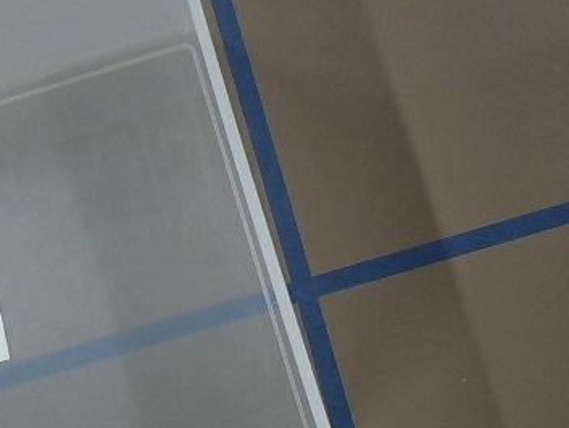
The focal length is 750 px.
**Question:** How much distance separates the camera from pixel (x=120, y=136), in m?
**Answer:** approximately 0.370 m

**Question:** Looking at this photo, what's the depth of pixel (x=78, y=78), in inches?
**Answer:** approximately 14.8 in

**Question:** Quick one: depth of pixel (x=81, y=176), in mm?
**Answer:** approximately 369 mm

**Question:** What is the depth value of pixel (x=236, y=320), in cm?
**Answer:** approximately 35.0 cm

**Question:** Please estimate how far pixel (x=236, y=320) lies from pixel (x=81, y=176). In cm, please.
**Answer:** approximately 10.1 cm

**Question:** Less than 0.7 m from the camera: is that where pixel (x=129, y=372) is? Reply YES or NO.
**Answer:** YES

